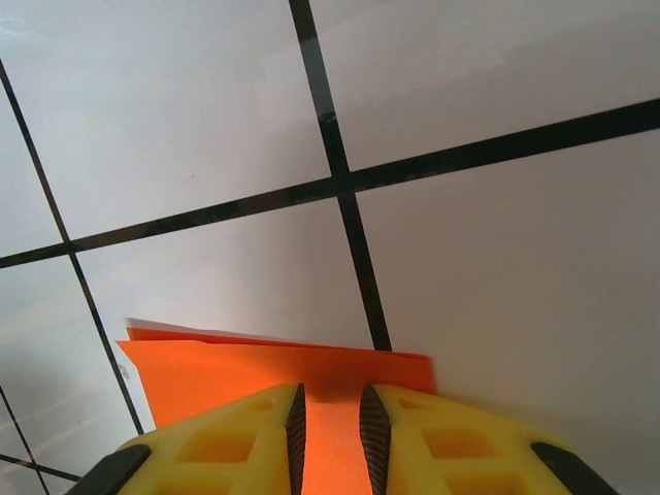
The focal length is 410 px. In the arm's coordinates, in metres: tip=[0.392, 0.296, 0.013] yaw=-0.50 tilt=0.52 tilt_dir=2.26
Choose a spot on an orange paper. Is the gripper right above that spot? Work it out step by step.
Orange paper: pixel (191, 376)
Where the gripper would land: (342, 397)
Gap right in the image: about -0.050 m
Gap up in the image: about -0.008 m (as if seen from straight overhead; perspective puts the point's pixel above the landing spot)
Image right, in the arm's axes = (cos(yaw), sin(yaw)) = (cos(-0.50), sin(-0.50)) = (0.878, -0.479)
Image up, in the arm's axes = (-sin(yaw), cos(yaw)) = (0.479, 0.878)
Move = gap right * image right + gap up * image up = -0.050 * (0.878, -0.479) + (-0.008) * (0.479, 0.878) = (-0.048, 0.017) m
Goal = tip + move = (0.392, 0.296) + (-0.048, 0.017) = (0.344, 0.313) m
Distance to move = sqrt((-0.048)^2 + 0.017^2) = 0.051 m
Lined up (within 0.02 m)? 0.051 >= 0.02, so no
